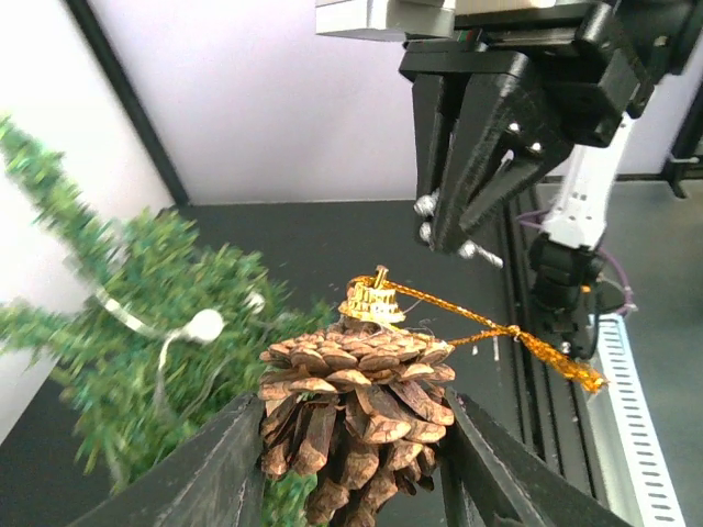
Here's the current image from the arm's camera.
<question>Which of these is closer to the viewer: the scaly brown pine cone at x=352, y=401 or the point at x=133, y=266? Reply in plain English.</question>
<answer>Closer: the scaly brown pine cone at x=352, y=401</answer>
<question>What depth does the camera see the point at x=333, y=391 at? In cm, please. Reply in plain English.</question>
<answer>Roughly 8.4 centimeters.</answer>
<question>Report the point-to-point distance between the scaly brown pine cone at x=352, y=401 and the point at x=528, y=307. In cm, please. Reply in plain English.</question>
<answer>roughly 61.9 centimeters</answer>
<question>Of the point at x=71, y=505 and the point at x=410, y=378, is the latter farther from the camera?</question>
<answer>No</answer>
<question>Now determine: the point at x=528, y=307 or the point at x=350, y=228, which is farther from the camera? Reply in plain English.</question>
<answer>The point at x=350, y=228 lies farther out.</answer>
